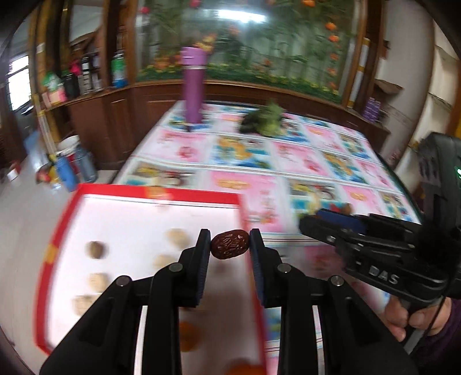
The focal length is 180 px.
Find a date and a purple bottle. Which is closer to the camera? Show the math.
Date: at (231, 244), depth ≈ 11.5 cm
Purple bottle: at (194, 57), depth ≈ 34.8 cm
Comparison: 11.5 < 34.8
Closer: date
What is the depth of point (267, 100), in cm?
117.3
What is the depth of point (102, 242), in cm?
18.3
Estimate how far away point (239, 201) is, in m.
0.252
